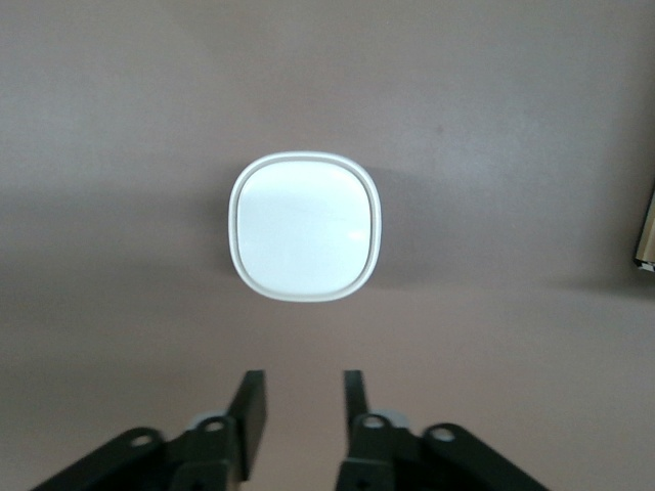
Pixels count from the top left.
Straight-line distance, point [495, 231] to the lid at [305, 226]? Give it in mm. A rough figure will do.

258 millimetres

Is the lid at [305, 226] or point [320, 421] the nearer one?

the lid at [305, 226]

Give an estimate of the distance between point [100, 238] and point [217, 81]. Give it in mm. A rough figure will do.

241 millimetres

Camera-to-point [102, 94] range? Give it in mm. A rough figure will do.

454 millimetres

